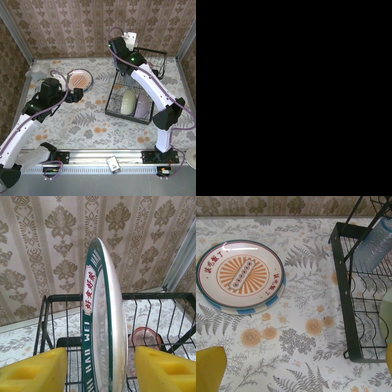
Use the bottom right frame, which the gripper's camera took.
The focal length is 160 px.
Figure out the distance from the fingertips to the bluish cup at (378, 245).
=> 40.2 cm
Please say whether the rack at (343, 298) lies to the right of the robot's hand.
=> yes
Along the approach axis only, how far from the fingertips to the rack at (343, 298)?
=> 28.6 cm
